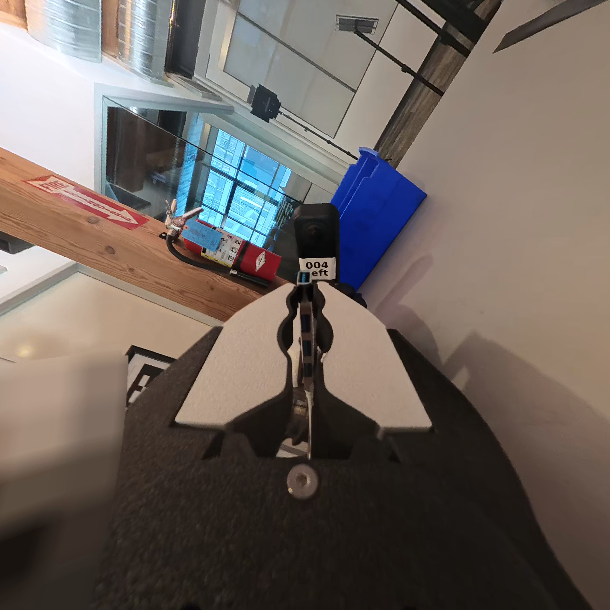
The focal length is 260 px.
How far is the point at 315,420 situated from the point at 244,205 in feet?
14.82

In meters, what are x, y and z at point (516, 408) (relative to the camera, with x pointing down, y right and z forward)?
(0.066, 0.135, 0.163)

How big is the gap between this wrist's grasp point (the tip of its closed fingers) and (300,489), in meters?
0.10

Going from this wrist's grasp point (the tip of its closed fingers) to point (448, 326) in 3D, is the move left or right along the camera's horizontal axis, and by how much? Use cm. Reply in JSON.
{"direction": "right", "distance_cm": 13.8}

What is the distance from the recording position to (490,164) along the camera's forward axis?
0.29 m

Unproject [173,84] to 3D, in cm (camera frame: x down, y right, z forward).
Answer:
(-253.6, -151.2, 293.8)

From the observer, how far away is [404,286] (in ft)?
1.13

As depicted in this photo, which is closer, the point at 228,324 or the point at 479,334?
the point at 228,324

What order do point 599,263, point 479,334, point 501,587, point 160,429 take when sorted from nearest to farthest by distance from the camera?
point 501,587, point 160,429, point 599,263, point 479,334

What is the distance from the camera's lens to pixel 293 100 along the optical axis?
419.3 cm

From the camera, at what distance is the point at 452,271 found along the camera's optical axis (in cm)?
27.2

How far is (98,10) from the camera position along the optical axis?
190.2 centimetres

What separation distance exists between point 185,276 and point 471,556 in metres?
0.88

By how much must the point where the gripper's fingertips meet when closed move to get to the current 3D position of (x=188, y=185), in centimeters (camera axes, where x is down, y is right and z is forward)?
(-161.9, -158.5, 333.0)

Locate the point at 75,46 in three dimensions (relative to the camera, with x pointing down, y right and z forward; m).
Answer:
(-1.896, -1.682, 1.875)

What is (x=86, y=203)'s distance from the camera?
2.553 ft

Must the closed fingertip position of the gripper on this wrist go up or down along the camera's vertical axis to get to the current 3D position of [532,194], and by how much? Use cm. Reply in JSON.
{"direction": "up", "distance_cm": 8.6}

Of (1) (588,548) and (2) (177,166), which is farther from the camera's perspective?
(2) (177,166)

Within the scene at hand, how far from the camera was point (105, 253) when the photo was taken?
31.00 inches

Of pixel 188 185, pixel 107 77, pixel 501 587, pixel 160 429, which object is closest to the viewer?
pixel 501 587

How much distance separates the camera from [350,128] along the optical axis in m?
4.31

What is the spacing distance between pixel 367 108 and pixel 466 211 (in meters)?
5.00

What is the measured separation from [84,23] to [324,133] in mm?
3328

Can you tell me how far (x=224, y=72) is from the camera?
403.5cm

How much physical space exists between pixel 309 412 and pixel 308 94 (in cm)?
527.9

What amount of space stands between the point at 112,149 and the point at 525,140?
9.287 feet

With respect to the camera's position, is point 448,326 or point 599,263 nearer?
point 599,263
